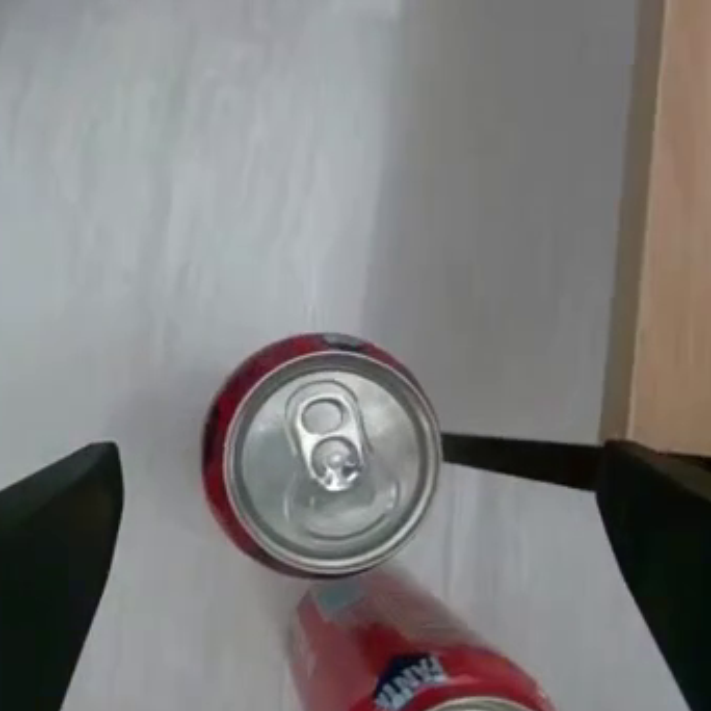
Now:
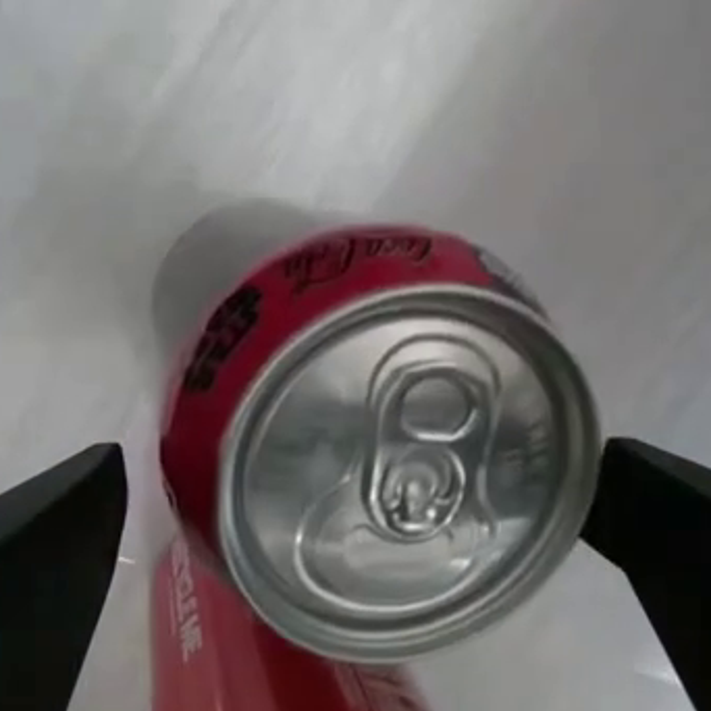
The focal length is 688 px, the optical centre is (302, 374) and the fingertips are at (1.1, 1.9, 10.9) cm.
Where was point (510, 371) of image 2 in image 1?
[369, 387]
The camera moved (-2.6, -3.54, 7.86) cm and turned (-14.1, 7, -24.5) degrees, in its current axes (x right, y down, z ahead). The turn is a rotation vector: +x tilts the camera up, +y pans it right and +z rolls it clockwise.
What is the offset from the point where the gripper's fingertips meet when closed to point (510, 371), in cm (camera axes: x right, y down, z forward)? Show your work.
In image 1: (369, 387)
Lens distortion: small
Corrected for the turn = (369, 387) rotated by (14.1, -7, 24.5) degrees = (312, 230)
Parallax in x = 312 - 510 = -198 px
Pixels from centre = 312 - 302 = 10 px
Depth = (focal length × move right - pixels from centre × move ahead) / parallax = (688 × (-2.6) - 10 × 7.86) / (-198) = (-1788.8 - 78.6) / (-198) = -1867.4 / (-198) = 9.4 cm
Right of the camera = (x - centre x) × depth / focal length = (510 - 302) × 9.4 / 688 = 2.8 cm
Down from the camera = (y - centre y) × depth / focal length = (371 - 374) × 9.4 / 688 = 0.0 cm
Offset = (right, down, depth) - fingertips = (2.8, 0.0, 9.4) - (1.1, 1.9, 10.9) = (1.7, -1.9, -1.5) cm
Would the fingertips close on that exact spot? no
